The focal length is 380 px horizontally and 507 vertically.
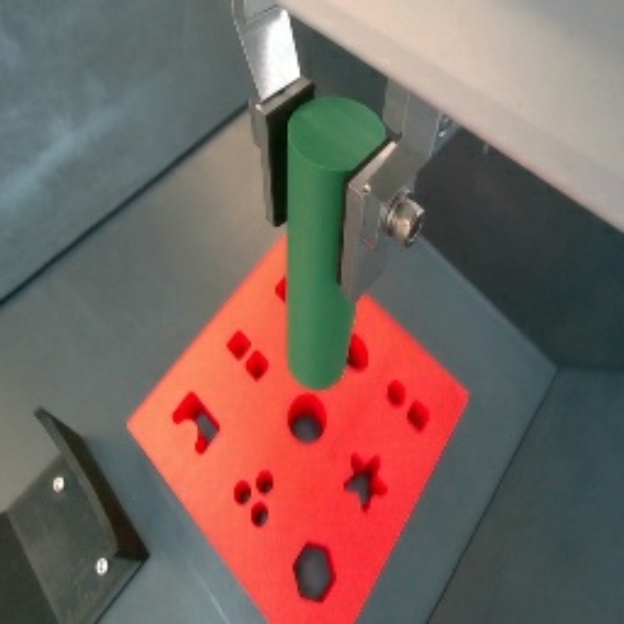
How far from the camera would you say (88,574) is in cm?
33.8

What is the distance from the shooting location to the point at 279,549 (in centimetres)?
31.2

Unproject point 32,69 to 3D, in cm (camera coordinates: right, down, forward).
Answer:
(-31.1, -20.8, 43.0)

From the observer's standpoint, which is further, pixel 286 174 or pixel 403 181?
pixel 286 174

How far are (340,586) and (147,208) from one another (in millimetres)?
401

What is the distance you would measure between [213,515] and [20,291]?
32.1 cm

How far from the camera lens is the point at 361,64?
1.500 feet

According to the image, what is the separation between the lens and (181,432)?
13.50 inches

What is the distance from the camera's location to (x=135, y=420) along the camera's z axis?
346mm

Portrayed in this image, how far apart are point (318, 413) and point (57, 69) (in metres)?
0.42

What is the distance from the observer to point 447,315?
0.45m

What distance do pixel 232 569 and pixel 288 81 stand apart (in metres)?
0.28

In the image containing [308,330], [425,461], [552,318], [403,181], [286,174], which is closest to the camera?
[403,181]

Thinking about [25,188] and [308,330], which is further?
[25,188]

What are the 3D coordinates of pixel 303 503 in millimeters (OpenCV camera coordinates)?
(-1, 123, 326)

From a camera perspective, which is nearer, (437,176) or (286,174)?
(286,174)

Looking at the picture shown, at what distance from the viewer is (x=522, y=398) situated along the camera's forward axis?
0.42 metres

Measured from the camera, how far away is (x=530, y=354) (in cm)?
43.9

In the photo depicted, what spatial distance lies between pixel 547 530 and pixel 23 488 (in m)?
0.49

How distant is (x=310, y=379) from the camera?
19.0 cm

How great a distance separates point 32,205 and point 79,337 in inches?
5.17

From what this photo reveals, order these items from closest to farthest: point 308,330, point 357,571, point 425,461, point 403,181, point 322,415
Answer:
point 403,181, point 308,330, point 357,571, point 425,461, point 322,415

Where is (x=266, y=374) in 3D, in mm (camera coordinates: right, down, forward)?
(-37, 45, 366)
